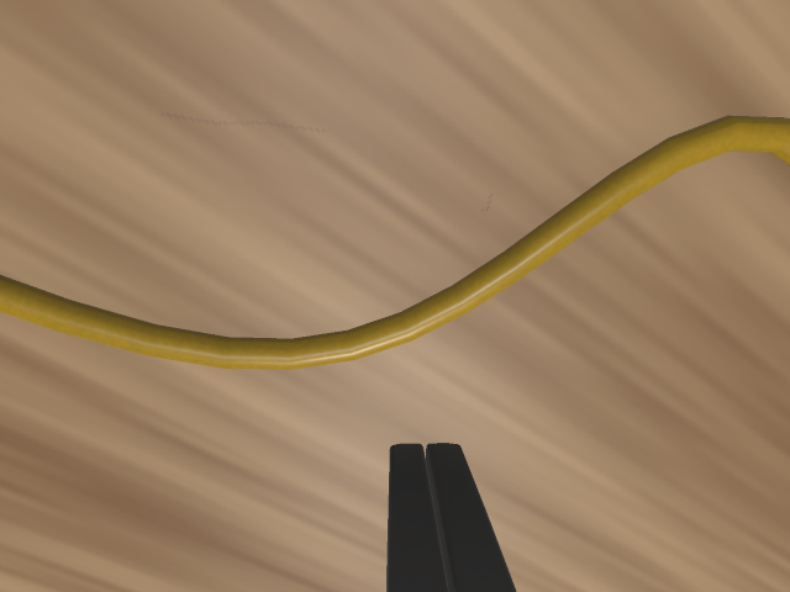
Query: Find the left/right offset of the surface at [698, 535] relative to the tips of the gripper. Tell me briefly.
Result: 5.9 cm right.
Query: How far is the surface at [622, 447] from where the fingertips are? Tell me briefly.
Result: Estimated at 3.9 cm.
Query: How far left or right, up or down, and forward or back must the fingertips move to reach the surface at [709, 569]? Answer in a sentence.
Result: The surface at [709, 569] is 6.4 cm right, 4.1 cm down and 0.9 cm forward.
